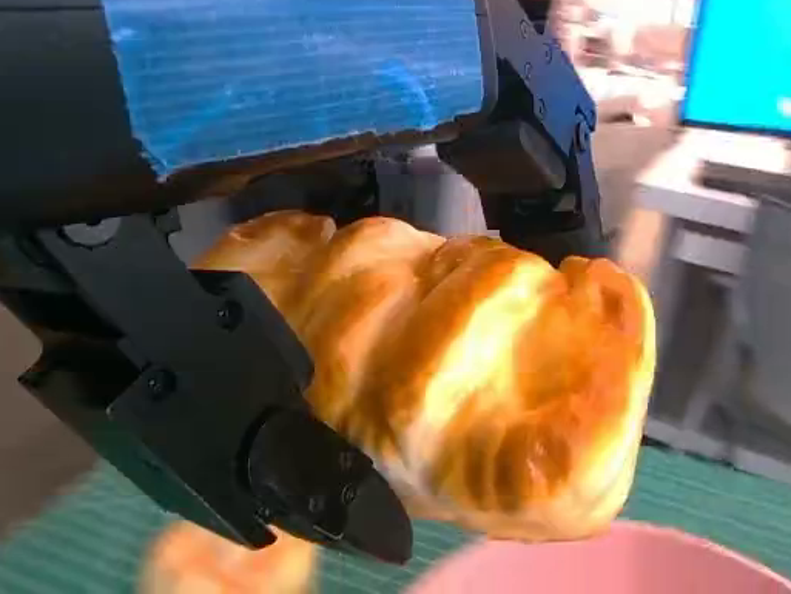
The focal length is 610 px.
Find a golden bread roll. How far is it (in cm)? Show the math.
Pixel: (190, 562)
Opposite edges: (147, 556), (313, 556)
Size in pixels = 313 - 147 = 166 px
Physical size: about 7.5 cm
Depth = focal length * physical size / size in pixels = 610 * 7.5 / 166 = 27.6 cm
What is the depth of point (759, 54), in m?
1.16
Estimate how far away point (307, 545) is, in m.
0.30
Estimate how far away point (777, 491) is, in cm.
44.1
